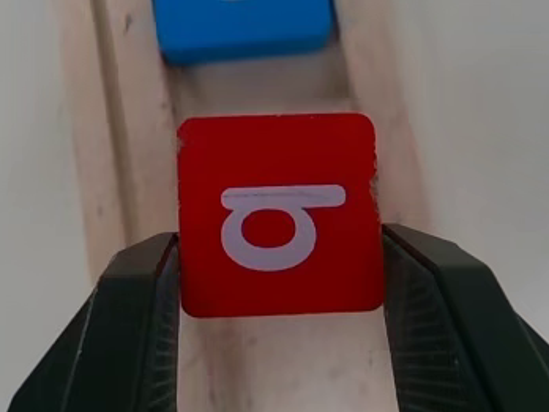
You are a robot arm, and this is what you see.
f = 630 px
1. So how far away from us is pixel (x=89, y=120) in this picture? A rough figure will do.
12 centimeters
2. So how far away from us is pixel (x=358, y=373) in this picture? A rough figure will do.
11 centimeters
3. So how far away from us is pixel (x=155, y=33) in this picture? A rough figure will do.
12 centimeters
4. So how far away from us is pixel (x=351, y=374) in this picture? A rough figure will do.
11 centimeters
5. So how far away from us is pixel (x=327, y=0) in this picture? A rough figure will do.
11 centimeters
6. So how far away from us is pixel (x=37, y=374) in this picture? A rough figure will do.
7 centimeters
